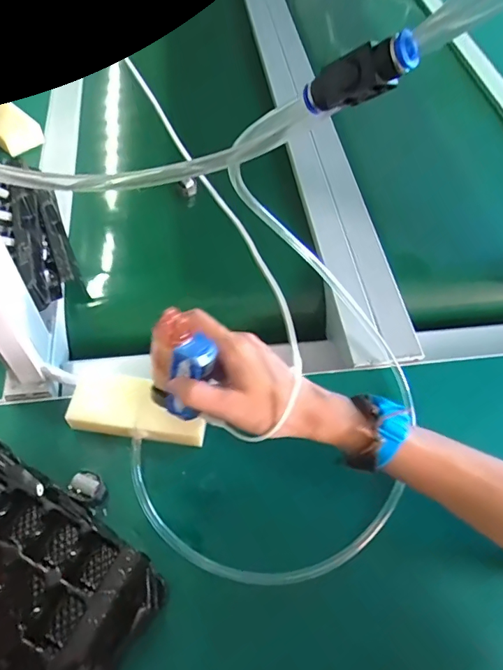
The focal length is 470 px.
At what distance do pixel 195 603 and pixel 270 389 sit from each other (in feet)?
0.655

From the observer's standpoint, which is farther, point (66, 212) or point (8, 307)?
point (66, 212)

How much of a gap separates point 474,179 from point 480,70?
0.214m

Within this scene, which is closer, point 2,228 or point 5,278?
point 5,278

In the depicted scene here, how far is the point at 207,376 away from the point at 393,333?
26.3 cm

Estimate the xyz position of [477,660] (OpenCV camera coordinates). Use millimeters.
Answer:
(177, 255, 365)

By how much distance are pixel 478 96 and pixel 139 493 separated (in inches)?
34.40

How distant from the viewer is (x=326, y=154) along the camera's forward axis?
26.51 inches

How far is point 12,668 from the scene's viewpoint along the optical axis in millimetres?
295

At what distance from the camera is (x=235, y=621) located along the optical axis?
0.389 m

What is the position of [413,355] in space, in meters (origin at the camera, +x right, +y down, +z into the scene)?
(0.174, 0.022, 0.501)

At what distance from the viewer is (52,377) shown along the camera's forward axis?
44.5 cm

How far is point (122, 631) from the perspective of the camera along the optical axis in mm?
324

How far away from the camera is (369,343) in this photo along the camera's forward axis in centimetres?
49.5

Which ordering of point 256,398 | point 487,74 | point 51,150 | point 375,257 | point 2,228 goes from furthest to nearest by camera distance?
point 487,74
point 51,150
point 375,257
point 2,228
point 256,398

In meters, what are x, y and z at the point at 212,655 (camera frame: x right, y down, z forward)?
(-0.032, 0.259, 0.376)

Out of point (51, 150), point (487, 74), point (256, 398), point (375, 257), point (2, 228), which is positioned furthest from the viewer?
point (487, 74)

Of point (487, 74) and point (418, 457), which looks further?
point (487, 74)

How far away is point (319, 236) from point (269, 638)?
1.408 feet

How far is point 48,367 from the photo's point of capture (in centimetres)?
44.1

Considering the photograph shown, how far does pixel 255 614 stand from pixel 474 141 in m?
0.814

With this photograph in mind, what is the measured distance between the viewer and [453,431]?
2.059 feet

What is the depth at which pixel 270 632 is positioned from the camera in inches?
15.24
